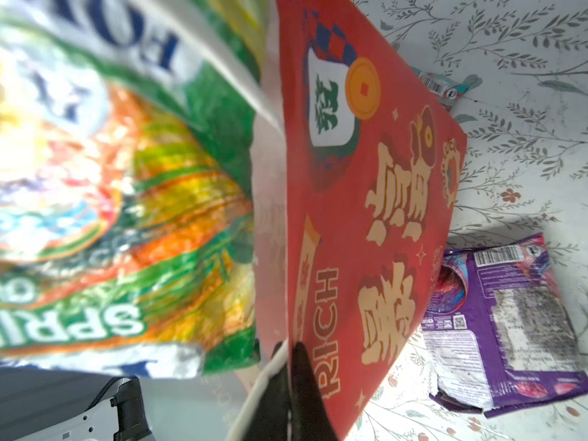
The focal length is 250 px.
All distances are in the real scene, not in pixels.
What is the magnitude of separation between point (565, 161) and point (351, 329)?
0.953 feet

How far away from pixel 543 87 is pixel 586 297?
0.197 meters

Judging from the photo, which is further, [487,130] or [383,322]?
[487,130]

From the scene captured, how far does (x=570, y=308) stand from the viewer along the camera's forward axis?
231mm

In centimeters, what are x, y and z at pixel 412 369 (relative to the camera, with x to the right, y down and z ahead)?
(14.1, 16.5, 29.7)

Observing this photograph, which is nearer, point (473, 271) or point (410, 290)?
point (410, 290)

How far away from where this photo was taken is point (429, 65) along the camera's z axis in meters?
0.325

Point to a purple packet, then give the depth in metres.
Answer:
(500, 316), 0.221 metres

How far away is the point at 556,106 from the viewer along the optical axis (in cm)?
25.0

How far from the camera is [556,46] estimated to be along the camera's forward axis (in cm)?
25.4

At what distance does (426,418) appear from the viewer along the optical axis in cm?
28.5

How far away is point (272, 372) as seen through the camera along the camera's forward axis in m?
0.076

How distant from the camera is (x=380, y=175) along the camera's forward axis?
12.3 cm

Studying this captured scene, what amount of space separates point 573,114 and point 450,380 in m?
0.271

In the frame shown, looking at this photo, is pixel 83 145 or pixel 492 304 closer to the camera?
pixel 83 145

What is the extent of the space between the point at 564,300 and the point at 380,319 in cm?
22.9

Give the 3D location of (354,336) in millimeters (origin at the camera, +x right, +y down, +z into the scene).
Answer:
(28, 50, 116)

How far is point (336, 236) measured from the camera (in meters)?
0.101
